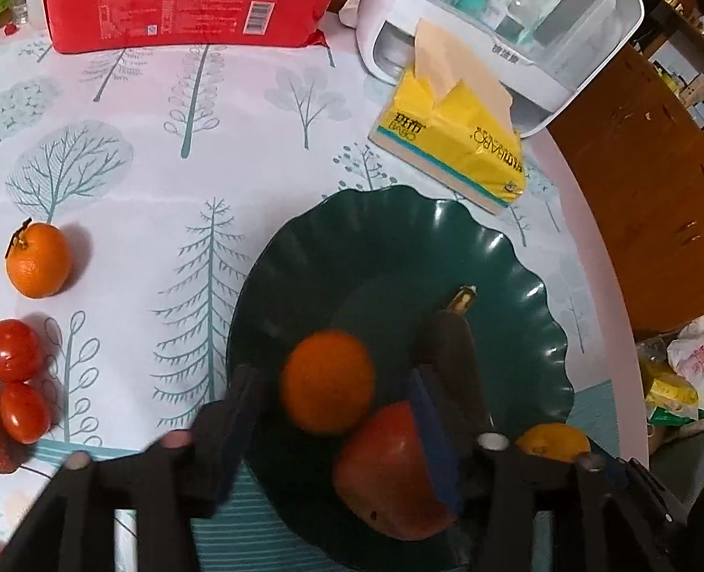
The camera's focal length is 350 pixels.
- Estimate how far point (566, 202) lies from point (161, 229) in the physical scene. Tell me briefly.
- ~45.4 cm
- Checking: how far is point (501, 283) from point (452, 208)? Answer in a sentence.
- That's roughly 6.8 cm.
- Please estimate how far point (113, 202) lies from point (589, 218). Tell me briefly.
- Straight line: 53.6 cm.
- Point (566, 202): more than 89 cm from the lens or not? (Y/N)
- N
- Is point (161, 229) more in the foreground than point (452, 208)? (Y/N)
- Y
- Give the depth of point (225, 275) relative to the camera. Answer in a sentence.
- I'd say 18.6 cm.
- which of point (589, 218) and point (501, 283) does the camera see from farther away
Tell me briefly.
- Point (589, 218).
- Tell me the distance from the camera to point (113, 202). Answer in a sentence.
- That's 17.3 cm.
